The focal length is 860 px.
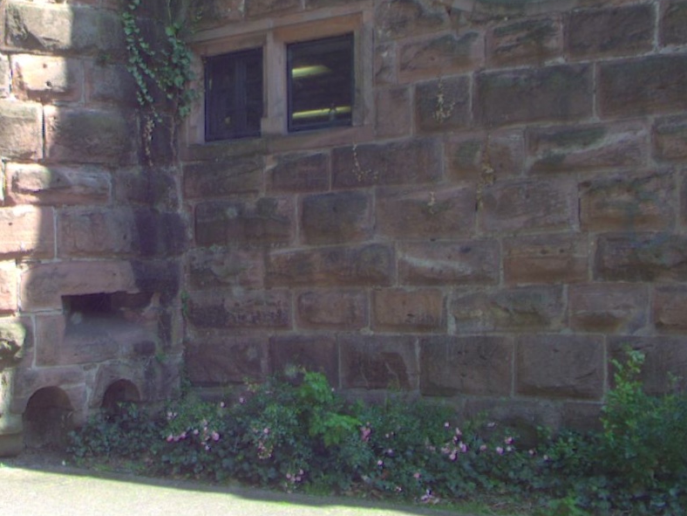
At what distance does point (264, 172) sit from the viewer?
7761 millimetres

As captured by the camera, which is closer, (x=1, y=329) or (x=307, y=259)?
(x=1, y=329)

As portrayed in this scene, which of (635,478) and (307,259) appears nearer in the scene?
(635,478)

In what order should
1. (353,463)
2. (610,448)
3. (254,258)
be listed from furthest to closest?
(254,258)
(610,448)
(353,463)

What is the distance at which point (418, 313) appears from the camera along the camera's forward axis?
726cm

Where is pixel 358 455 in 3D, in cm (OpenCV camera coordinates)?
(10, 134, 613)

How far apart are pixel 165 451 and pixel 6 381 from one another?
1421mm

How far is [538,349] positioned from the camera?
6.96 meters

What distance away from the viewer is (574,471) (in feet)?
21.3

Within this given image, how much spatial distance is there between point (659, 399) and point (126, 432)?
13.9ft

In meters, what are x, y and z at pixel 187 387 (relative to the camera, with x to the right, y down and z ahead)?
(-1.47, 1.17, 7.93)

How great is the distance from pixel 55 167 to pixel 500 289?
12.3 ft

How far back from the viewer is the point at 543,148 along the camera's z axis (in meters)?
7.02

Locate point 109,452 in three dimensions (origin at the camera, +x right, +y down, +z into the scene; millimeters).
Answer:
(-1987, 1599, 7031)

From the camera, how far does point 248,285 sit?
7.78 meters

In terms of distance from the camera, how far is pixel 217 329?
7.89m

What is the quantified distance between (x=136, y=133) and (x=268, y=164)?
1.22 metres

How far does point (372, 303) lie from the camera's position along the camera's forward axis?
742 centimetres

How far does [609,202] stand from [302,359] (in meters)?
2.67

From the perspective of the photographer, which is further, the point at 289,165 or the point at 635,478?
the point at 289,165

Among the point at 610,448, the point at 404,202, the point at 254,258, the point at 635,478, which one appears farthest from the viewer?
the point at 254,258

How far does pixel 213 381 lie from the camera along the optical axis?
7.87 metres

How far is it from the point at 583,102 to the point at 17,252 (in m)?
4.49
